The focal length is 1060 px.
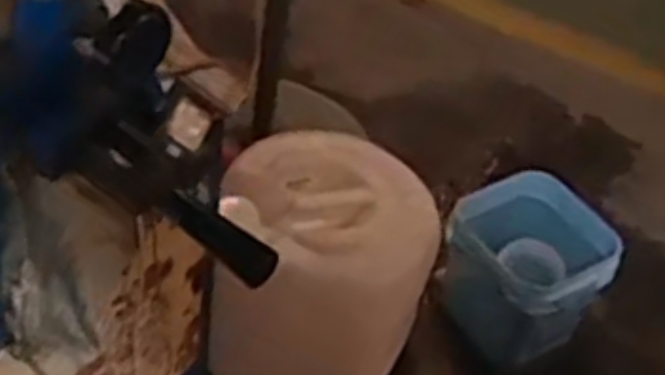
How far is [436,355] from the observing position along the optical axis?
1669mm

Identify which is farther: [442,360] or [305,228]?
[442,360]

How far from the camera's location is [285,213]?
57.20 inches

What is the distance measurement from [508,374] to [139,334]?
769mm

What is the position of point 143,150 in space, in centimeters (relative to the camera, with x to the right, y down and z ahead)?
(-12.3, -2.4, 68.6)

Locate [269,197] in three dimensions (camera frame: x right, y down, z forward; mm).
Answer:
(-85, 14, 1446)

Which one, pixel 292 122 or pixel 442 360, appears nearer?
pixel 442 360

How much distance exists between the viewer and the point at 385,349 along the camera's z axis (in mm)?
1457

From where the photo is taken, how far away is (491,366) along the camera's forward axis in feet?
5.621

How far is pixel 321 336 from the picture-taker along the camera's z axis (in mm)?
1456

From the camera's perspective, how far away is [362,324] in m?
1.432

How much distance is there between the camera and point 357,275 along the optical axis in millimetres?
1388

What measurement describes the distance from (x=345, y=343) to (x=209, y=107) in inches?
21.29

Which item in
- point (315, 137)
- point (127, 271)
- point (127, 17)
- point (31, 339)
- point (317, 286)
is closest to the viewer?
point (127, 17)

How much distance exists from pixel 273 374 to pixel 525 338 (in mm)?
454

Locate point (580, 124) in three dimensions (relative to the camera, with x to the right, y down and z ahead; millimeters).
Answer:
(497, -129, 2188)

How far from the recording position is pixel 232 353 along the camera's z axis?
1.497 meters

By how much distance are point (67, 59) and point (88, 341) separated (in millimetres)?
373

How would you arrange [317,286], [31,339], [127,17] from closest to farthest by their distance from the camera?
[127,17] < [31,339] < [317,286]

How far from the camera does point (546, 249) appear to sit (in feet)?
5.405

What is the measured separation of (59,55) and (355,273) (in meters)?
0.797

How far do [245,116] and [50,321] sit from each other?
104.0 centimetres

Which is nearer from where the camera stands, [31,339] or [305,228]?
[31,339]
